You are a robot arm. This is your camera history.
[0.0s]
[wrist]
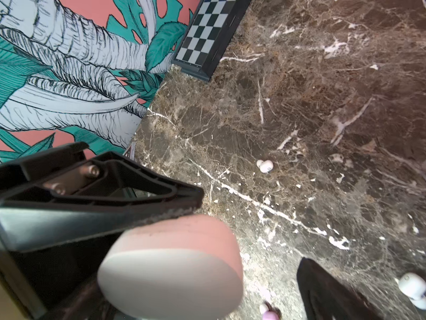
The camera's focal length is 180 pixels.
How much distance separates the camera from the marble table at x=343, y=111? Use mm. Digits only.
255
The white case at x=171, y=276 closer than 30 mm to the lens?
no
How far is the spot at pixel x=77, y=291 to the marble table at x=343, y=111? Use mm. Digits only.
319
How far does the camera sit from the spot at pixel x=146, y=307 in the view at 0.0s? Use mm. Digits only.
72
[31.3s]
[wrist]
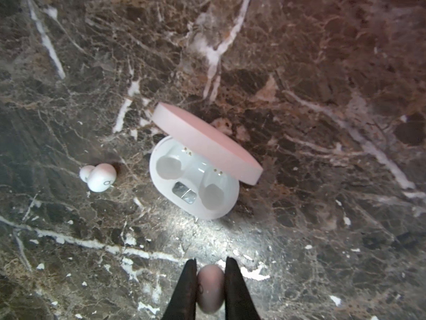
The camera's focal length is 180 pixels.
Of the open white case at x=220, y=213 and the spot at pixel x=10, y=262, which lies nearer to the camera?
open white case at x=220, y=213
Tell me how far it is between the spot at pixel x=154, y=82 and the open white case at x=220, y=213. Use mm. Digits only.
94
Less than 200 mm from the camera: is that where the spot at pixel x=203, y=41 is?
yes
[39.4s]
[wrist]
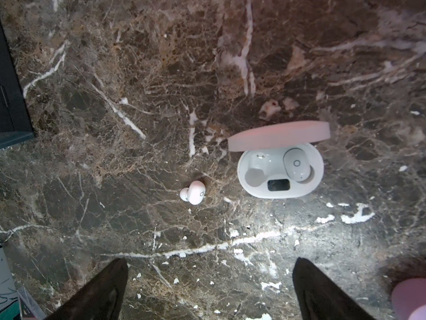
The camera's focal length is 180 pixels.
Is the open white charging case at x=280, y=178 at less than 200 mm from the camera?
yes
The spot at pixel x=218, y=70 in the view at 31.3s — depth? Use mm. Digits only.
118
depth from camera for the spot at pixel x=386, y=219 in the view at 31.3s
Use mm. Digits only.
114
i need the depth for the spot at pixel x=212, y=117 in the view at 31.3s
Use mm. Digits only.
122
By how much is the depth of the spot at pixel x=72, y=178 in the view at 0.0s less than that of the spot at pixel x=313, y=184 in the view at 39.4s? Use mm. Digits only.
27
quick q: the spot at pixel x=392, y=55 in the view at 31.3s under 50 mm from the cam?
no
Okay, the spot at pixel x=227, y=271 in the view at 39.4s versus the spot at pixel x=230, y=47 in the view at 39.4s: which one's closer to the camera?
spot at pixel x=230, y=47 in the view at 39.4s
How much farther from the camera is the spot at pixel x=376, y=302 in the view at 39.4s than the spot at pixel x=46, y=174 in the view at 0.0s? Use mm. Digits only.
42
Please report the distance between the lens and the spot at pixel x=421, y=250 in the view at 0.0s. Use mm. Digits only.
185
